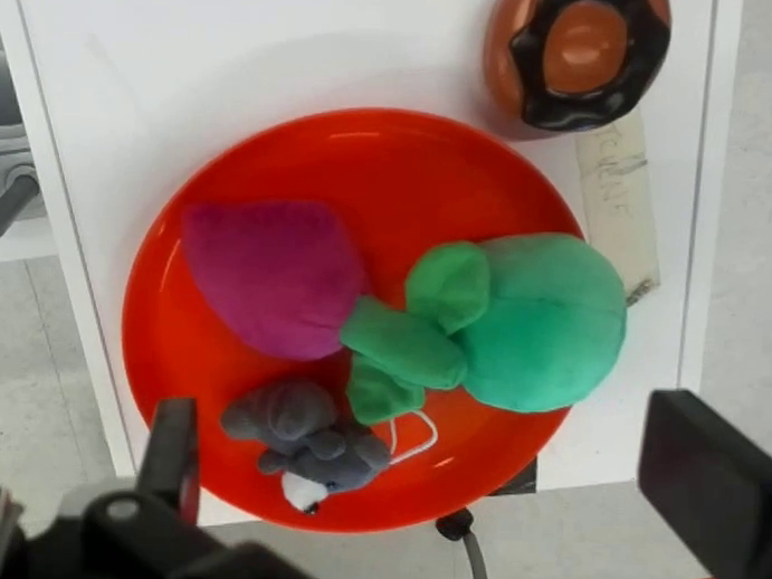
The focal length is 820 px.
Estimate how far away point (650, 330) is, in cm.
34.5
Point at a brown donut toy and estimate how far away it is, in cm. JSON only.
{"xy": [577, 32], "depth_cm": 26.8}
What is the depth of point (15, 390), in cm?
130.7
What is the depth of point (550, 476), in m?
0.379
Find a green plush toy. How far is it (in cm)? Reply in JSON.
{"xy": [507, 329], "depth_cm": 27.9}
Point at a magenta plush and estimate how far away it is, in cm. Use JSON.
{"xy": [269, 250], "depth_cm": 28.5}
